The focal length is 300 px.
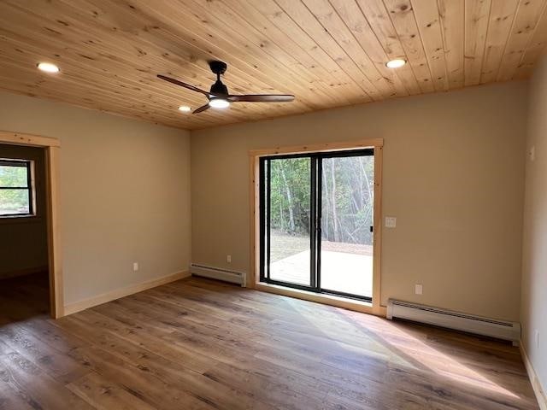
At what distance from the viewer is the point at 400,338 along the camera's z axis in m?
3.18

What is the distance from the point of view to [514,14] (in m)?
1.84

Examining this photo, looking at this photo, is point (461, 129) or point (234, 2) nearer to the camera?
point (234, 2)

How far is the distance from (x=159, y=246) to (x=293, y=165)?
260 cm

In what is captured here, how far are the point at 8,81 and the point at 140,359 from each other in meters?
3.00

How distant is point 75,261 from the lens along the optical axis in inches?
155

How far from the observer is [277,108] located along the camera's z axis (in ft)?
13.1

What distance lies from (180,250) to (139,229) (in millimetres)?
904

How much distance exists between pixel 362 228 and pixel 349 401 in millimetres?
2226

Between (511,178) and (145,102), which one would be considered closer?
(511,178)

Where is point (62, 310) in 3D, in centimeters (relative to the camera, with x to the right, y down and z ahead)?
(-261, 131, 374)

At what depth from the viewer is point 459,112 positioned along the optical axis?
3.27m

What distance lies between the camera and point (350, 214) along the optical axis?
411 centimetres

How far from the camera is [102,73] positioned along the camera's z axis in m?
2.79

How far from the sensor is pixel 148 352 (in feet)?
9.56

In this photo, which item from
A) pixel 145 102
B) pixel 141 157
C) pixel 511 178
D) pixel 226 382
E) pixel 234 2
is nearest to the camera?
pixel 234 2

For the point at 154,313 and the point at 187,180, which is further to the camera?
the point at 187,180

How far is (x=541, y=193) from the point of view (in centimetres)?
232

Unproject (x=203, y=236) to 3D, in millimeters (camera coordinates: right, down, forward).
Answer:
(-1238, 555, 5371)

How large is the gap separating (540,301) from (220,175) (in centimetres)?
425

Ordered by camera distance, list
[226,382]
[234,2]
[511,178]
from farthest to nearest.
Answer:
[511,178] → [226,382] → [234,2]

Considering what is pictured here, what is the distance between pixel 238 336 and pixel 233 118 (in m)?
3.02

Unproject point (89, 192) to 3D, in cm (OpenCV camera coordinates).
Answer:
(-247, -17, 406)
